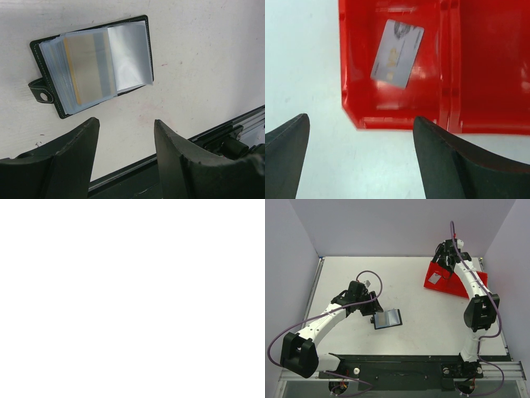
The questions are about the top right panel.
the silver-grey credit card located at (x=397, y=53) vs the red tray located at (x=445, y=59) nearer = red tray
max dimension of the silver-grey credit card located at (x=397, y=53) (inches) = 3.4
the silver-grey credit card located at (x=397, y=53) - width (inches) = 2.1
